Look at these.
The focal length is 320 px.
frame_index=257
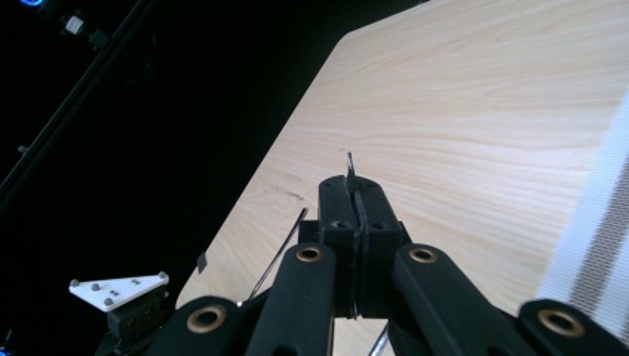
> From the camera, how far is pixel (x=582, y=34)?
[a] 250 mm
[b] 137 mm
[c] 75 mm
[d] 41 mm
a
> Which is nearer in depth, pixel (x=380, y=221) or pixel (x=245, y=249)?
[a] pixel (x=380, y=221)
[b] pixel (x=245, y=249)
a
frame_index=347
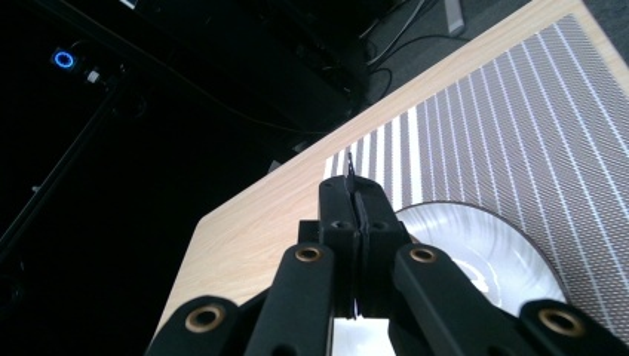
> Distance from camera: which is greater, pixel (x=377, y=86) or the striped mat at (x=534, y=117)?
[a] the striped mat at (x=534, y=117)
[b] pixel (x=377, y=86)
b
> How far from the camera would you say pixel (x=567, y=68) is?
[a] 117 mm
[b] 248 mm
b
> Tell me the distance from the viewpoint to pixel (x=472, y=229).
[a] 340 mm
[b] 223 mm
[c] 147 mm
b
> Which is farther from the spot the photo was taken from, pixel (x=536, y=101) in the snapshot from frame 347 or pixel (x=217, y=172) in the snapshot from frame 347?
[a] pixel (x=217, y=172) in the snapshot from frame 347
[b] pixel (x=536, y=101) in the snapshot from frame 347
a
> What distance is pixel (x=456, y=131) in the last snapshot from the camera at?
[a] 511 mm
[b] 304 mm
b
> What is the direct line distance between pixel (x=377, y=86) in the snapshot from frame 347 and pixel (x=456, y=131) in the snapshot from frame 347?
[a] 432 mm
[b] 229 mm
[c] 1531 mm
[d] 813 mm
c
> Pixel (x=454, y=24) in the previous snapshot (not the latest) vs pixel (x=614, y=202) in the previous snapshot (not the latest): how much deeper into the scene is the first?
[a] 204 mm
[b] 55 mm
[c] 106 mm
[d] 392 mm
a
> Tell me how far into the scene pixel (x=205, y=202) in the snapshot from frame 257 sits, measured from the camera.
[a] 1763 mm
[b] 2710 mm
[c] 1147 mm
c
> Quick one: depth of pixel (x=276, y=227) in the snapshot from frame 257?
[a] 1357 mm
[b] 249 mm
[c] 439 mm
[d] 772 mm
c
